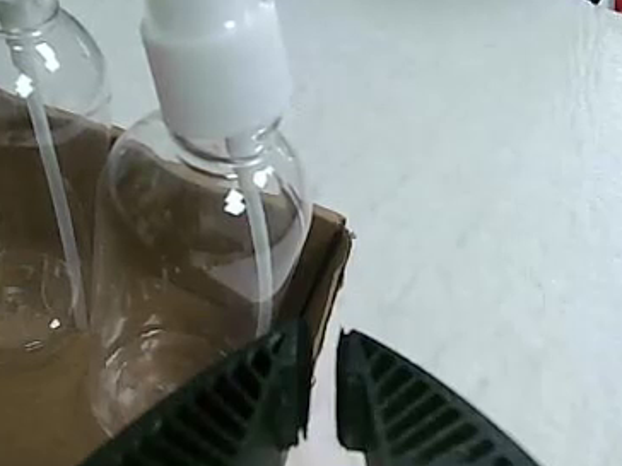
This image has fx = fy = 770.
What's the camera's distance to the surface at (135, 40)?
0.307 m.
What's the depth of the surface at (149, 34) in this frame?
0.121 m, roughly.
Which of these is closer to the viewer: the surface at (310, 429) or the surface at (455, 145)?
Pretty sure it's the surface at (310, 429).
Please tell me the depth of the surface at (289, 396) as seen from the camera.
0.129 m or so.
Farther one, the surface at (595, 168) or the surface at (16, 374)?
The surface at (595, 168) is farther.
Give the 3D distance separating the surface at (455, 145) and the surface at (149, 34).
About 0.209 m.
